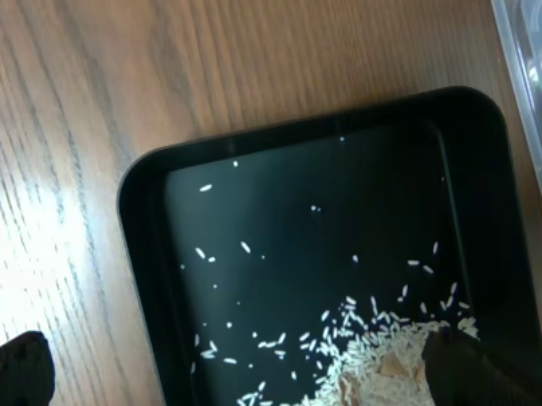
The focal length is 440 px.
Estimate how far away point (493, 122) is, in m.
0.21
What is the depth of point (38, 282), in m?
0.23
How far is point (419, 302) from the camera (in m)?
0.25
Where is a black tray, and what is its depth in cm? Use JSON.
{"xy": [399, 165], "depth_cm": 24.5}
